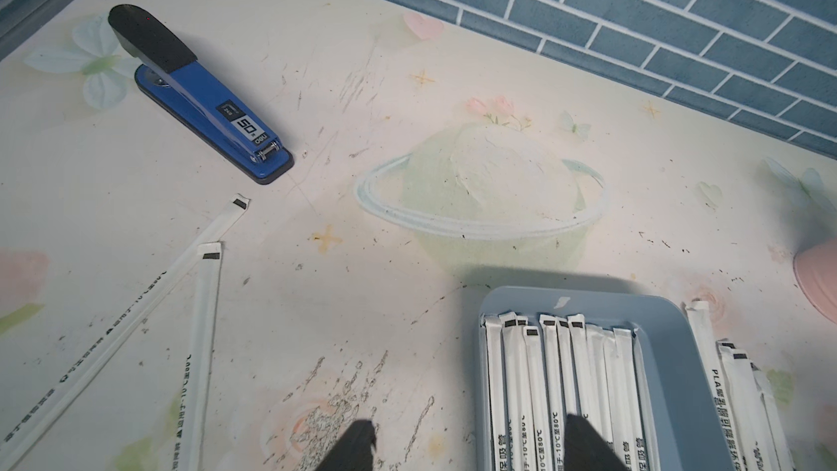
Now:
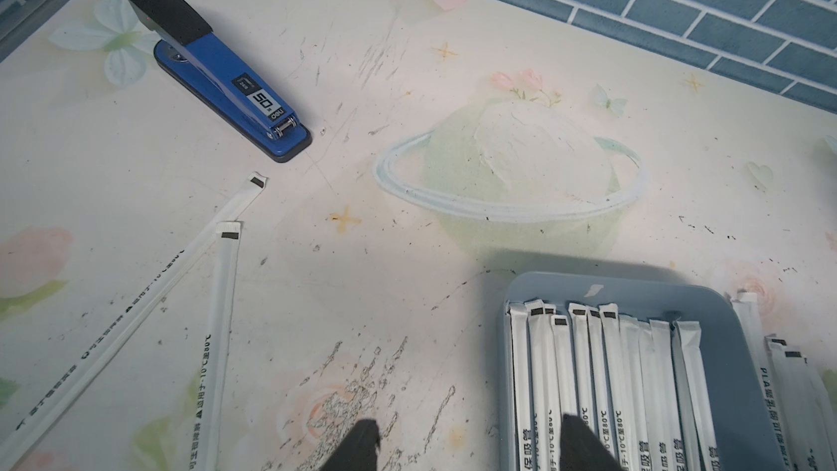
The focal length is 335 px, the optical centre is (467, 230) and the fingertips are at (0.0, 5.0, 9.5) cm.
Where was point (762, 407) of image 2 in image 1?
[712, 405]
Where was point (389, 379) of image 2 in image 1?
[371, 391]
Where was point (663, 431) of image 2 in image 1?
[626, 431]
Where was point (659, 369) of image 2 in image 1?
[622, 374]
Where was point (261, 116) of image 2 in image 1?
[244, 141]
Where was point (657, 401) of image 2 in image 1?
[621, 403]
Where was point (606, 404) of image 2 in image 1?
[574, 408]
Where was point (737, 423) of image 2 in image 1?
[689, 421]
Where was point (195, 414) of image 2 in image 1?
[175, 434]
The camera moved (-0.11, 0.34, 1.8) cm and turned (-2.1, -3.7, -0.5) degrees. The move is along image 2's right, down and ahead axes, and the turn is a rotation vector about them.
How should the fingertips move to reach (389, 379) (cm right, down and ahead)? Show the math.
Same point in image 1: (371, 391)
Lens distortion: small
Corrected for the turn = (371, 391) rotated by (2.1, 3.7, 0.5) degrees = (394, 373)
Shift in y = 373 - 379 = -6 px, too small to triangulate
Depth ≈ 22.7 cm
Right of the camera ≈ -5.2 cm
Down from the camera ≈ 9.3 cm
Offset = (right, down, depth) - fingertips = (-5.2, 9.3, 22.7) - (0.0, 5.0, 9.5) = (-5.2, 4.3, 13.2) cm
If I closed now, would that point be between the fingertips? no
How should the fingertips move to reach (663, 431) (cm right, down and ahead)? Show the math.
Same point in image 1: (626, 431)
Lens distortion: small
Corrected for the turn = (626, 431) rotated by (2.1, 3.7, 0.5) degrees = (648, 422)
Shift in x = 648 - 663 = -15 px
Pixels from centre = 648 - 467 = 181 px
Depth = (focal length * move right - pixels from centre * move ahead) / shift = (335 * (-0.11) - 181 * 1.8) / (-15) = (-36.85 - 325.8) / (-15) = -362.65 / (-15) = 24.2 cm
Right of the camera ≈ 14.2 cm
Down from the camera ≈ 13.5 cm
Offset = (right, down, depth) - fingertips = (14.2, 13.5, 24.2) - (0.0, 5.0, 9.5) = (14.2, 8.5, 14.7) cm
If I closed now, would that point be between the fingertips? no
